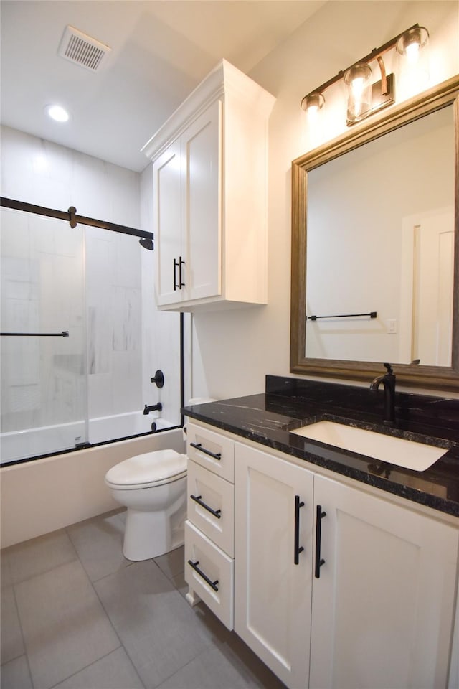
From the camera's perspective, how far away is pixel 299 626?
87 centimetres

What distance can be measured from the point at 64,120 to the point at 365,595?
119 inches

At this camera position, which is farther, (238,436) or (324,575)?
(238,436)

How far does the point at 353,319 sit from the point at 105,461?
183 centimetres

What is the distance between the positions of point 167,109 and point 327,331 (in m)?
1.90

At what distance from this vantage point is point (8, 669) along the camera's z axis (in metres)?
1.10

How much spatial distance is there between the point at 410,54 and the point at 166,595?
7.84 ft

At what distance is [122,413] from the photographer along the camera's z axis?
2.84 meters

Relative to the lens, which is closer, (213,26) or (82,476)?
(213,26)

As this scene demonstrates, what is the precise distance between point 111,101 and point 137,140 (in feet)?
1.42

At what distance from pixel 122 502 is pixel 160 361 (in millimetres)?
1302

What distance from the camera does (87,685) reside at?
3.43ft

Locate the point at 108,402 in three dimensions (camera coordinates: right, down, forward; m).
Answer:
(-1.09, 0.53, 2.77)

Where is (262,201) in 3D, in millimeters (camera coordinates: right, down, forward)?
(174, -763, 1633)

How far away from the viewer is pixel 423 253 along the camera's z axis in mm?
1104

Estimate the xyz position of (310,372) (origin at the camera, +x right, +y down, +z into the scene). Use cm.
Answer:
(38, 13, 145)

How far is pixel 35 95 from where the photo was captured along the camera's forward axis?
1.95 m

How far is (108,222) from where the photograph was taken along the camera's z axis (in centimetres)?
275

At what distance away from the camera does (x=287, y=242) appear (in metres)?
1.57

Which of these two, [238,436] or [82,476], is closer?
[238,436]

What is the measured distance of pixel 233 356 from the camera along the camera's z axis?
1.89m

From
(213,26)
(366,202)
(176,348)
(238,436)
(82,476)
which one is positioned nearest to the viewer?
(238,436)

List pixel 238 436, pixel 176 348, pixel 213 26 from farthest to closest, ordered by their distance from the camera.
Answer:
1. pixel 176 348
2. pixel 213 26
3. pixel 238 436
